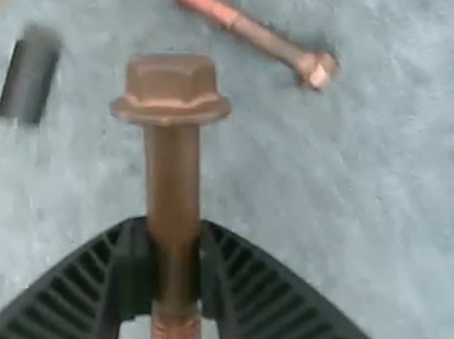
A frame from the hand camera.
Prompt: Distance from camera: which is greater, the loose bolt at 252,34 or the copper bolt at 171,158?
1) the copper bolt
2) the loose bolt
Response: 2

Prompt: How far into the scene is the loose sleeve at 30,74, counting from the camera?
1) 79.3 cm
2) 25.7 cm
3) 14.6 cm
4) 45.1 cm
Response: 2

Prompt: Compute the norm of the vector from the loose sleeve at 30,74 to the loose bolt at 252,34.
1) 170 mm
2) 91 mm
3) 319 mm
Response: 2

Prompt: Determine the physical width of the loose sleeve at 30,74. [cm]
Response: 1.8 cm

